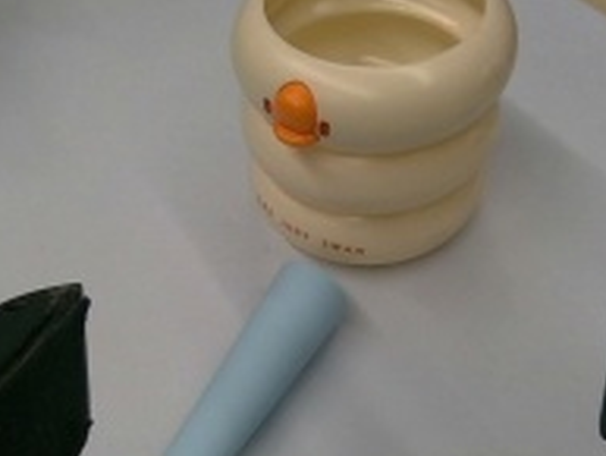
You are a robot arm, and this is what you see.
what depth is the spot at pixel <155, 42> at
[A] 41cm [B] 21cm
[A]
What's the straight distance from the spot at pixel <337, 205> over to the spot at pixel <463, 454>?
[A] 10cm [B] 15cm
[A]
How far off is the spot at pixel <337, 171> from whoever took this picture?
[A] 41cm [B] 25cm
[B]
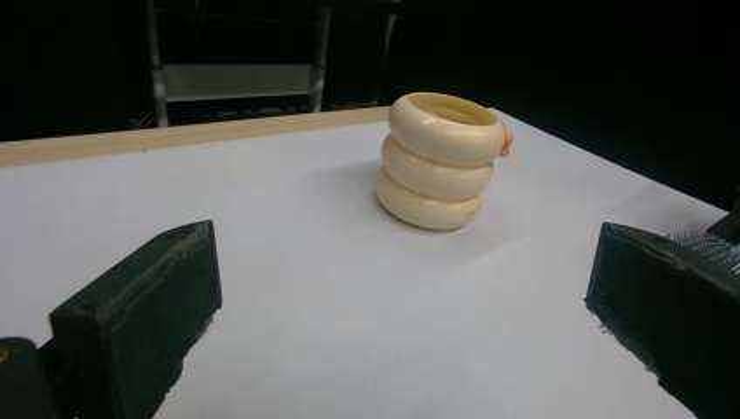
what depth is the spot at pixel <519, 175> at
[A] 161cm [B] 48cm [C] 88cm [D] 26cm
[B]
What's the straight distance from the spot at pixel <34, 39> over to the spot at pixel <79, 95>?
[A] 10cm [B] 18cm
[B]
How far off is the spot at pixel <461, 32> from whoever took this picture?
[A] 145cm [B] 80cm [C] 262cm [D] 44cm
[A]
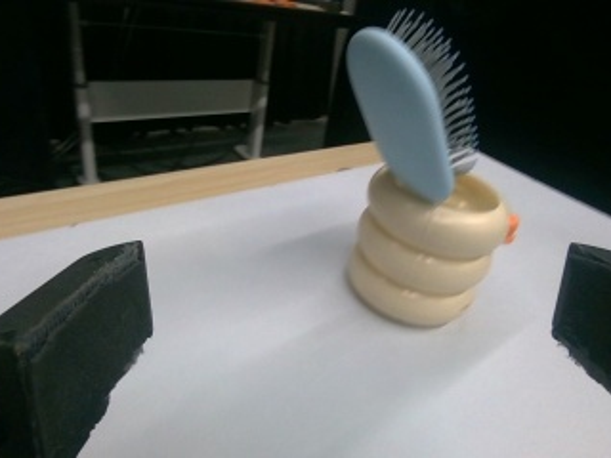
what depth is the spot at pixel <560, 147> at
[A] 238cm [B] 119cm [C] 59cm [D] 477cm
[B]
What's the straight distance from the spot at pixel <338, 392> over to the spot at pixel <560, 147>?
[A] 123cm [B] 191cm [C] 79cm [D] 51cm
[A]
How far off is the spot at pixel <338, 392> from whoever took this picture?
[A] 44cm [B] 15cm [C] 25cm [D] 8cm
[C]
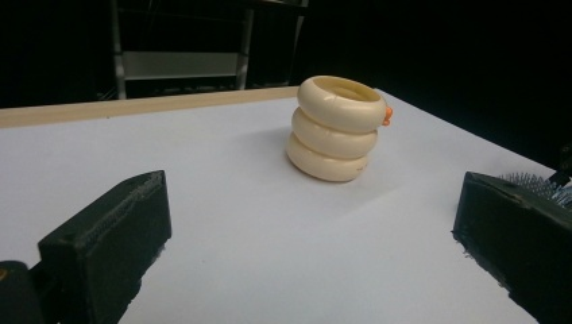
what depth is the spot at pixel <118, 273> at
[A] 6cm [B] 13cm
[A]
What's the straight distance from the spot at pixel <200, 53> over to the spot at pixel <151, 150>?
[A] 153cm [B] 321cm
[A]
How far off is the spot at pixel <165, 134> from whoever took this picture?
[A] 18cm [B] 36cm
[B]
